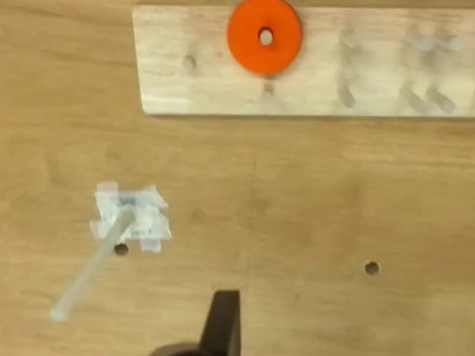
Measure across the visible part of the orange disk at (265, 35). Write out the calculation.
Real size ~ 3.7 cm
Opposite edges: (230, 18), (298, 52)
Apparent size = sqrt((298 - 230)**2 + (52 - 18)**2) = 76 px
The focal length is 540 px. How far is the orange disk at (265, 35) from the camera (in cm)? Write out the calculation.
Distance from the camera = focal length * real size / apparent size = 540 * 3.7 / 76 = 26.3 cm
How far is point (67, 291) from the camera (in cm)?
35.1
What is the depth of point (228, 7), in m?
0.273
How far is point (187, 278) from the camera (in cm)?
34.8
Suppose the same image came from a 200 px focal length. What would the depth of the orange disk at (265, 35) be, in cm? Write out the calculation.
Distance from the camera = focal length * real size / apparent size = 200 * 3.7 / 76 = 9.7 cm
